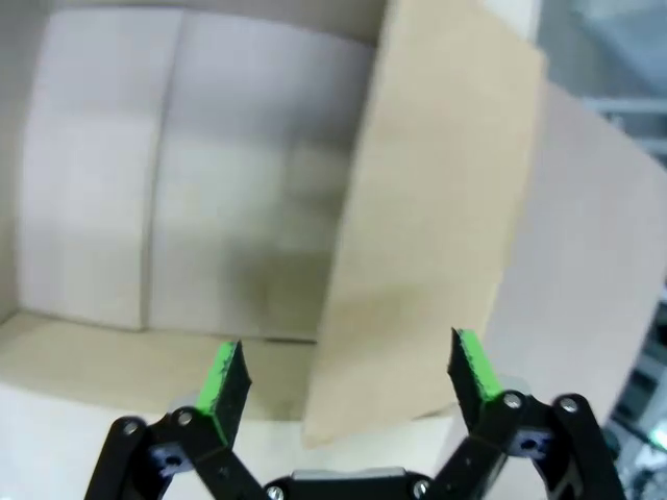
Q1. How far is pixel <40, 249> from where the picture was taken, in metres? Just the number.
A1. 0.241

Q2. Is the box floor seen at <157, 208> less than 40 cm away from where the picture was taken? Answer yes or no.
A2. yes

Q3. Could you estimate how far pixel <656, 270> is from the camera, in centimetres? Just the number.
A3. 42.2

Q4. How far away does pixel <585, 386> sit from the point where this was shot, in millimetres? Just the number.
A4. 440

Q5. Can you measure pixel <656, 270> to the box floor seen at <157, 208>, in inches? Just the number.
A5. 25.0

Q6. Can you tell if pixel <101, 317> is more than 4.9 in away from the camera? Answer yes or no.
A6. yes

